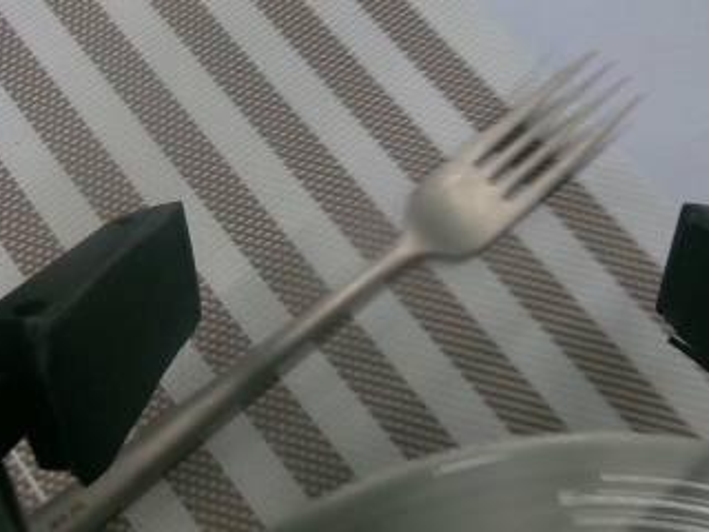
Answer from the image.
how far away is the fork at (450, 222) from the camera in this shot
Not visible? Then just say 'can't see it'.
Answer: approximately 121 millimeters
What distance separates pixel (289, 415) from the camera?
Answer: approximately 114 millimeters
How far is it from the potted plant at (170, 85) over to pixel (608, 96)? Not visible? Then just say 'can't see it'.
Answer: can't see it
